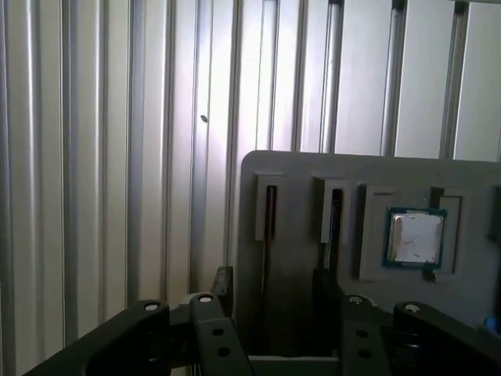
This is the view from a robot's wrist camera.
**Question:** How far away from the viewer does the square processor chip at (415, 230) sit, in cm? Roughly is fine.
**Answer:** 18 cm

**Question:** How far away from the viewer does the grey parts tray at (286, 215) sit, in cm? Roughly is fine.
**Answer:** 19 cm

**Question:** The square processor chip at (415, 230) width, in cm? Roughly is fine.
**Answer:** 3 cm

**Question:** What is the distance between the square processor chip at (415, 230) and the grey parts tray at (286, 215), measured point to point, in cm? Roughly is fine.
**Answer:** 8 cm

